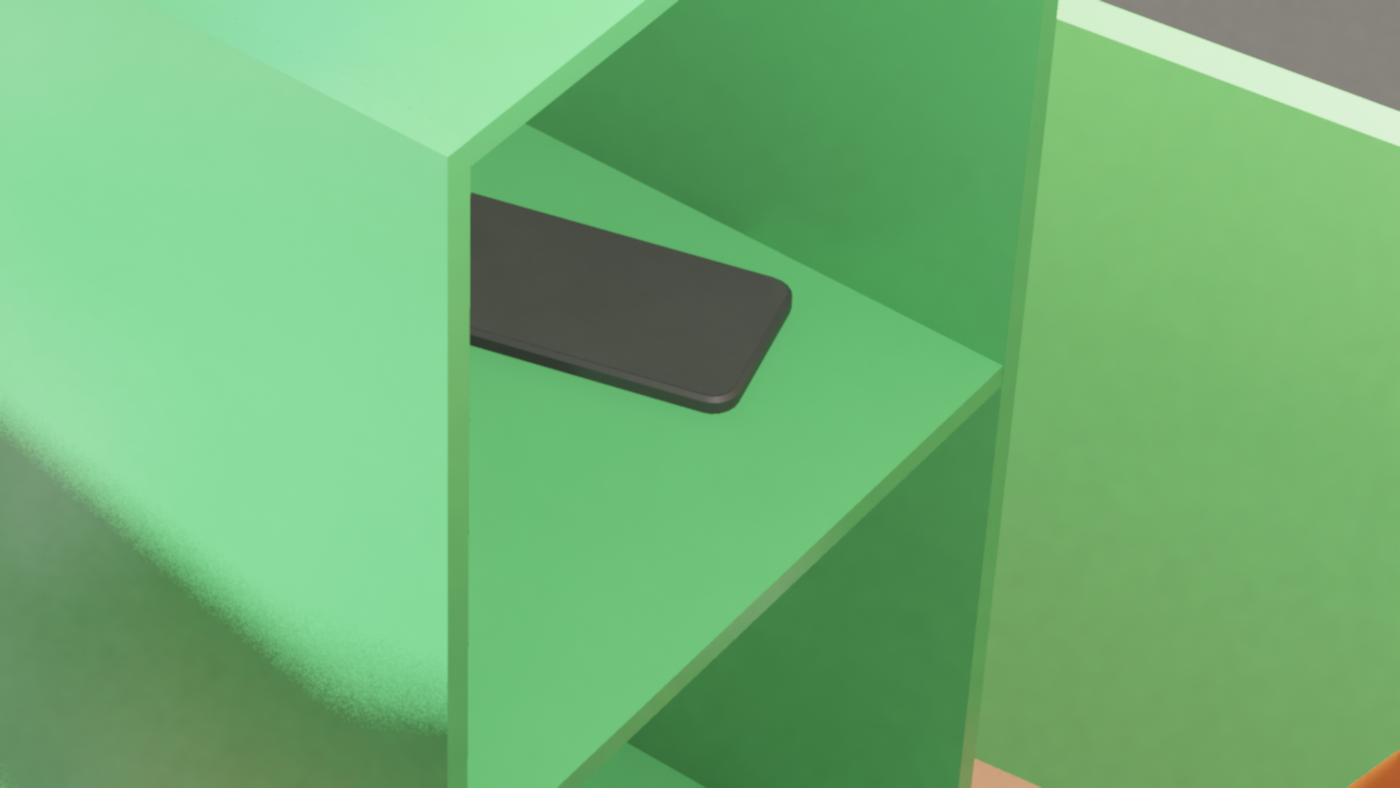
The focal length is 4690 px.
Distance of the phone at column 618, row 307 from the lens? ~1.61 meters
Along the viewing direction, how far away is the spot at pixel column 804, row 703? ~1.78 meters
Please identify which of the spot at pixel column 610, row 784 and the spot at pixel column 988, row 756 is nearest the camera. The spot at pixel column 610, row 784
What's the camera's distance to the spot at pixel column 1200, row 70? ~1.91 meters
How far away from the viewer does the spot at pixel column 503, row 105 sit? ~1.24 meters
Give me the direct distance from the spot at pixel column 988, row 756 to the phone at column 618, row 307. ~0.67 meters
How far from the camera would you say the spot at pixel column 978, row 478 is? ~1.64 meters
